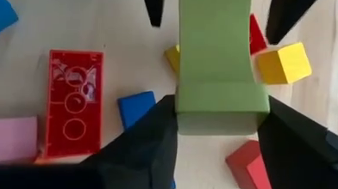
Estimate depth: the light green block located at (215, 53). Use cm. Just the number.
10.0
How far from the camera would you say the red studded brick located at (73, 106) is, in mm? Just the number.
172
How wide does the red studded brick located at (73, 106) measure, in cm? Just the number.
3.1
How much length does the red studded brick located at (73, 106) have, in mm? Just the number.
64
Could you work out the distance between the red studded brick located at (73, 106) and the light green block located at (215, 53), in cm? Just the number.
11.3
